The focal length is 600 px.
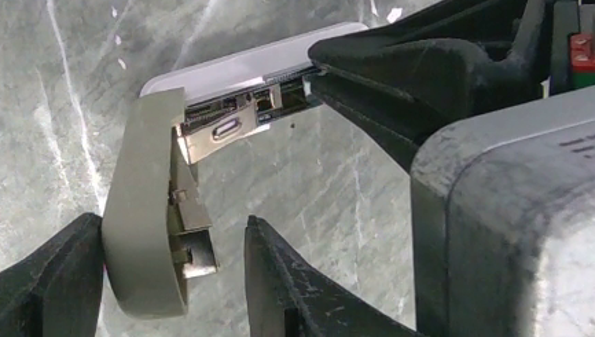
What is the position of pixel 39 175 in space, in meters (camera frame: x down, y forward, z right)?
(0.003, 0.219, -0.101)

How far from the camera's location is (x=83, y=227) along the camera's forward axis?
0.404 feet

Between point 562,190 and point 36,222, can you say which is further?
point 36,222

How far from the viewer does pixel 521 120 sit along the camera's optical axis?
8.0 centimetres

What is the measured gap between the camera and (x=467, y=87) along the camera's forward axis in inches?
5.30

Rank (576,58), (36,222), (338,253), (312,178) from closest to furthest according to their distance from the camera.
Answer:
1. (576,58)
2. (36,222)
3. (312,178)
4. (338,253)

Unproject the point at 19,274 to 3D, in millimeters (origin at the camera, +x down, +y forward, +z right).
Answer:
(18, 96, -48)

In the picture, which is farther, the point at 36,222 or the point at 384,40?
the point at 36,222

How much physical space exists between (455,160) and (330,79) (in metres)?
0.151

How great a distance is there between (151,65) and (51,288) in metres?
0.151

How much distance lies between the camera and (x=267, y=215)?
0.918 ft

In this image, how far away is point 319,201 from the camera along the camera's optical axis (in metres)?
0.292

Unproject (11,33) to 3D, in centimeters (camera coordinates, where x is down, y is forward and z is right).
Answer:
(-4.8, 19.7, -10.2)

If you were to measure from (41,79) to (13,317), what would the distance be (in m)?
0.151

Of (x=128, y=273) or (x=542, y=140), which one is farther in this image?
(x=128, y=273)

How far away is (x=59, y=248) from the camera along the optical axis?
109 mm

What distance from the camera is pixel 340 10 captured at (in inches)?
10.26

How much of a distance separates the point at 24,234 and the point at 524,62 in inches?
7.44

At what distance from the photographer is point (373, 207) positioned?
0.310 m

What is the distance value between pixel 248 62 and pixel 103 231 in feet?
0.407

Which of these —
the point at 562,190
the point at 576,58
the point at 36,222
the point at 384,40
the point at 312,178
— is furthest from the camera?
the point at 312,178

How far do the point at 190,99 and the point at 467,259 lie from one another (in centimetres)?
15.3

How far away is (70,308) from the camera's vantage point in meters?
0.099
